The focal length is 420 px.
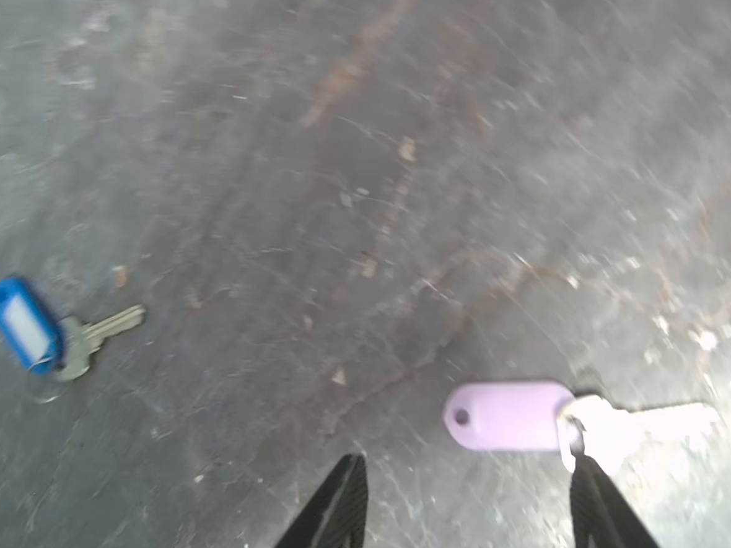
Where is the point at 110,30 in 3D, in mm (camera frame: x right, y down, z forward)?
(-112, -105, 217)

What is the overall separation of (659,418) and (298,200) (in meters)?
0.16

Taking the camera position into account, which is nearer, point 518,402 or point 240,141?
point 518,402

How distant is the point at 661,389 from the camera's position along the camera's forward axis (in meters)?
0.13

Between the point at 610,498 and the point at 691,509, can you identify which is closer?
the point at 610,498

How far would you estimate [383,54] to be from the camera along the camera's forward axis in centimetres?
16.4

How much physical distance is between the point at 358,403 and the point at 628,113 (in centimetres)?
14.5

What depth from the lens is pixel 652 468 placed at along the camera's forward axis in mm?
129

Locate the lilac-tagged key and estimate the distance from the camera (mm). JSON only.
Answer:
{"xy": [512, 417], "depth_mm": 148}

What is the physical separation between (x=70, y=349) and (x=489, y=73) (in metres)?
0.22

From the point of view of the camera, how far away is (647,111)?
125 millimetres

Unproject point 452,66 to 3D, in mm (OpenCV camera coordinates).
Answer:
(34, -75, 153)

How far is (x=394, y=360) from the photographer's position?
16.7 centimetres

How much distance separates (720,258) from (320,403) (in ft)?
0.52

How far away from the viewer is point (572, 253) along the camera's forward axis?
13.7 centimetres

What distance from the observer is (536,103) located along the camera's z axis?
0.461ft

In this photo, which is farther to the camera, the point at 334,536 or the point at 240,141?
the point at 240,141

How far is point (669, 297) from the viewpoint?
12.4cm
